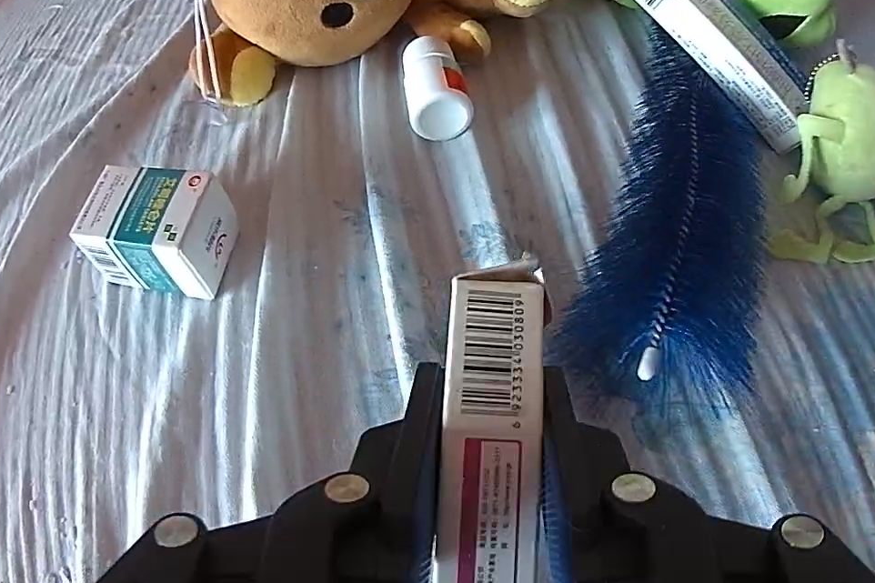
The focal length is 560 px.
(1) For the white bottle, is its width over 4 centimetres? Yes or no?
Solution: no
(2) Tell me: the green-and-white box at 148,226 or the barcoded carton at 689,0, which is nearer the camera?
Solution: the green-and-white box
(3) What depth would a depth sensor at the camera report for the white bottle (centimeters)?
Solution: roughly 22.7 centimetres
